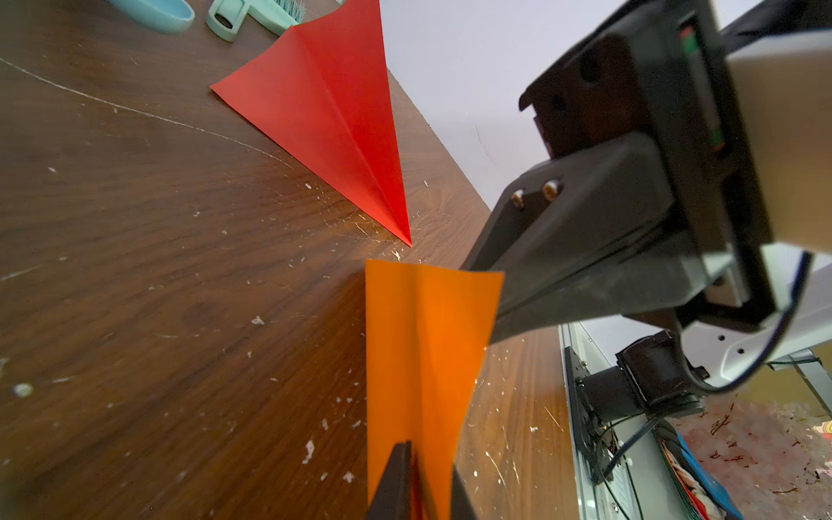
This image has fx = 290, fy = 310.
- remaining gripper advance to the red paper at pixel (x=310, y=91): 0.28 meters
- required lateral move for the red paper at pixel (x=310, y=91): left
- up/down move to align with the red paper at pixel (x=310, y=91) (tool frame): up 0.12 meters
